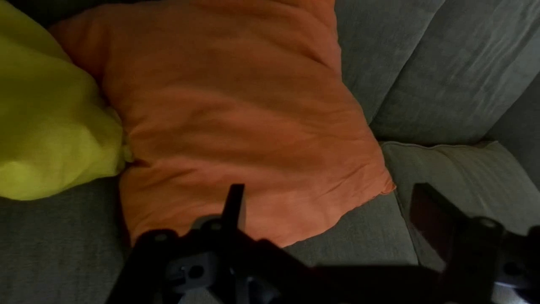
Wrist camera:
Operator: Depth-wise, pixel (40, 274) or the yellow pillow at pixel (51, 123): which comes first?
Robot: the yellow pillow at pixel (51, 123)
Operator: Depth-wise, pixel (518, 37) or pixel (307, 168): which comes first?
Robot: pixel (307, 168)
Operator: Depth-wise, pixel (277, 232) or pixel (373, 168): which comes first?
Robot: pixel (277, 232)
